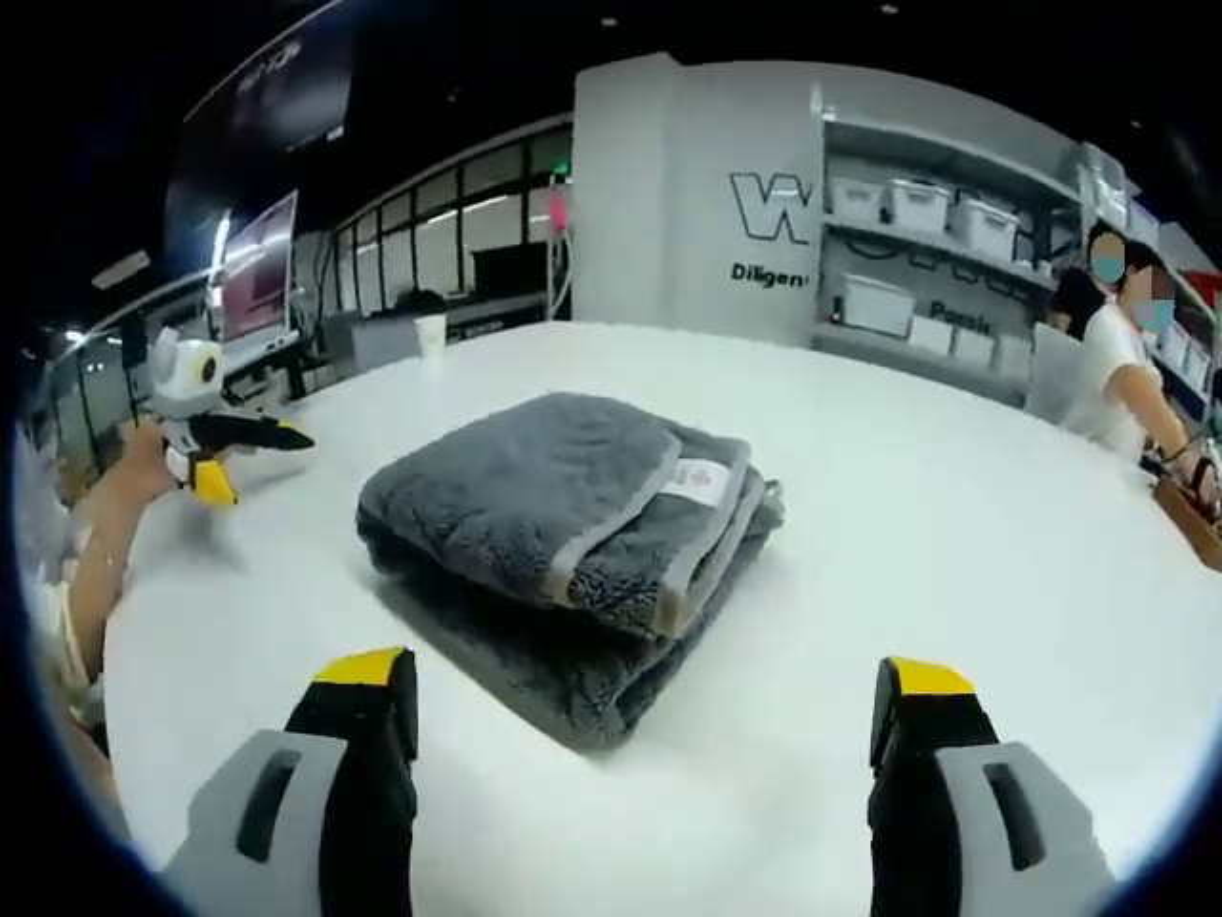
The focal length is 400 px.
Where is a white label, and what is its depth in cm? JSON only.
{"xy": [699, 482], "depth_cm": 19.0}
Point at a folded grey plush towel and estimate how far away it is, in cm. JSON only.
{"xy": [573, 545], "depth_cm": 13.2}
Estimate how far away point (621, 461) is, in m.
0.20
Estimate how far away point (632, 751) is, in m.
0.13
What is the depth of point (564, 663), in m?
0.14
